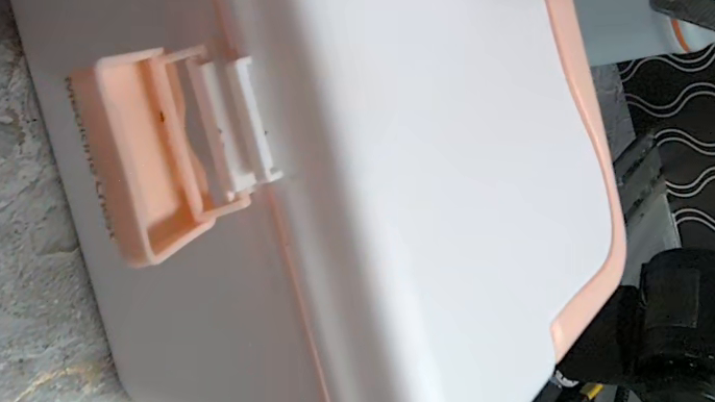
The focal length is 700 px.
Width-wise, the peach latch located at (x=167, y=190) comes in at 42 mm.
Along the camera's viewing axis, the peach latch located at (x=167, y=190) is 167 mm out.
